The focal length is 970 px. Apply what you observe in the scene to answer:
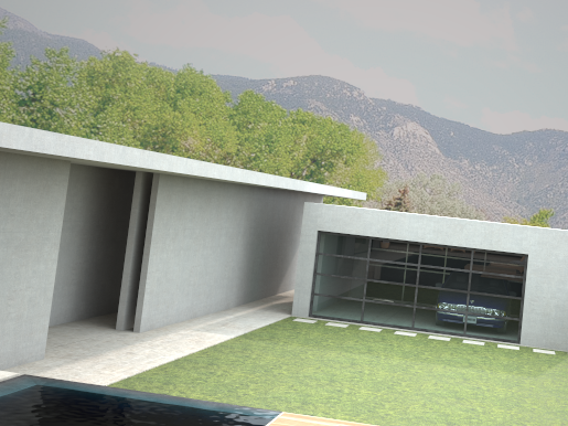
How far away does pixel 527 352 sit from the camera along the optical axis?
21.8 meters

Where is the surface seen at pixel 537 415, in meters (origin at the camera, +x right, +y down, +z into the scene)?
(3.75, 2.98, 14.47)

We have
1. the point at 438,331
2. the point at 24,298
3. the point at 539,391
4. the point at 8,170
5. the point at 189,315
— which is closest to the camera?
the point at 8,170

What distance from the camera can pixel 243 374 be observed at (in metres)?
15.5

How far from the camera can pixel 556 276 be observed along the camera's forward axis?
74.5ft

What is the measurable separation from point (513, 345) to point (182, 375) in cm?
1038

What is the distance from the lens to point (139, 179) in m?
18.8

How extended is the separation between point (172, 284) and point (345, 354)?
12.8 ft

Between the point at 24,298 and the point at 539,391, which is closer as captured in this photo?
the point at 24,298

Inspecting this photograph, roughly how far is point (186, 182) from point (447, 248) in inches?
272

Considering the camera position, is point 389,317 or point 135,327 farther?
point 389,317

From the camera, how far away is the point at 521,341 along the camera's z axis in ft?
75.1

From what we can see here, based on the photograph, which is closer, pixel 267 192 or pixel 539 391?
pixel 539 391

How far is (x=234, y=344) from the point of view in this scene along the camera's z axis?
1856 centimetres

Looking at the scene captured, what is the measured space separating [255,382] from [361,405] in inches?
71.5

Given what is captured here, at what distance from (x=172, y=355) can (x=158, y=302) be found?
3.09 metres

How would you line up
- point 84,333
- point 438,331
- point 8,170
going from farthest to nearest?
point 438,331 → point 84,333 → point 8,170

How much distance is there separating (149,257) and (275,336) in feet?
10.8

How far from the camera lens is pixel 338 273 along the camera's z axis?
24091mm

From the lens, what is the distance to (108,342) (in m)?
17.3

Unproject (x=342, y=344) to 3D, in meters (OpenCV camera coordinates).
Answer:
(1.20, 2.65, 20.01)

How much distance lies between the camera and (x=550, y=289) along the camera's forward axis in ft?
74.6

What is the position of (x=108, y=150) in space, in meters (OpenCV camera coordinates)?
(-2.23, -0.81, 12.72)
